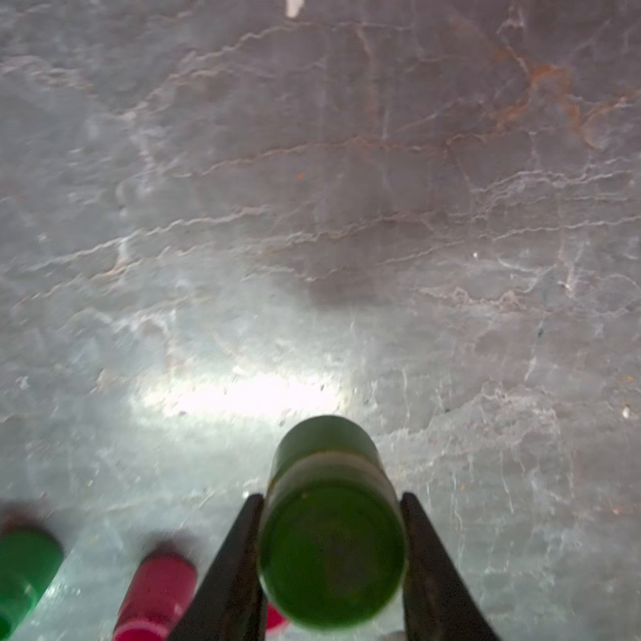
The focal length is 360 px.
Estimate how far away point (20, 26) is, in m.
0.12
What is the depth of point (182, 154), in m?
0.14
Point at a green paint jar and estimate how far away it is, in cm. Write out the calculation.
Pixel: (331, 535)
Endpoints: (261, 523), (401, 523)
Size in pixels = 401 − 261 = 140 px
Real size ≈ 3.1 cm
Depth = focal length × real size / size in pixels = 360 × 3.1 / 140 = 8.0 cm
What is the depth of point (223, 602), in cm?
6.4
